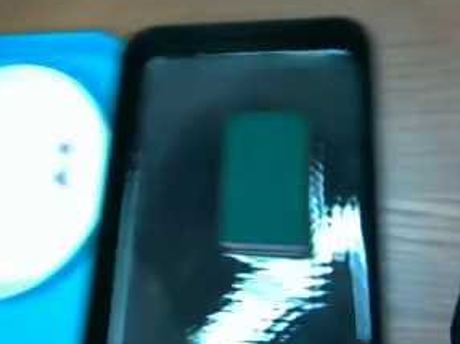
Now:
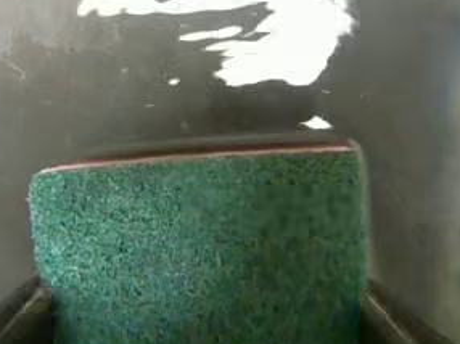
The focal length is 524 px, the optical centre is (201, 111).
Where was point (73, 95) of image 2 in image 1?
[225, 112]
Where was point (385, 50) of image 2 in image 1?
[313, 93]
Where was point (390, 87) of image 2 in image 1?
[315, 103]
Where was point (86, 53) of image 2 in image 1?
[229, 100]
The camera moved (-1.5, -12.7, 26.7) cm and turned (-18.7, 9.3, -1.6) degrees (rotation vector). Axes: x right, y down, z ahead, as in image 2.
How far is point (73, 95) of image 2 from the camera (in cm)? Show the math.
In image 1: (225, 112)
Lens distortion: small
Corrected for the turn = (225, 112) rotated by (18.7, -9.3, 1.6) degrees = (140, -67)
Parallax in y = -67 - 95 = -162 px
Pixels from centre = -67 - 111 = -178 px
Depth = (focal length * move down - pixels from centre * move ahead) / parallax = (524 * (-12.7) - (-178) * 26.7) / (-162) = (-6654.8 - (-4752.6)) / (-162) = -1902.2 / (-162) = 11.7 cm
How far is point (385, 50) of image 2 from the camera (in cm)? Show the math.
In image 1: (313, 93)
Lens distortion: small
Corrected for the turn = (313, 93) rotated by (18.7, -9.3, 1.6) degrees = (233, -82)
Parallax in x = 233 - 385 = -152 px
Pixels from centre = 233 - 201 = 32 px
Depth = (focal length * move right - pixels from centre * move ahead) / parallax = (524 * (-1.5) - 32 * 26.7) / (-152) = (-786 - 854.4) / (-152) = -1640.4 / (-152) = 10.8 cm
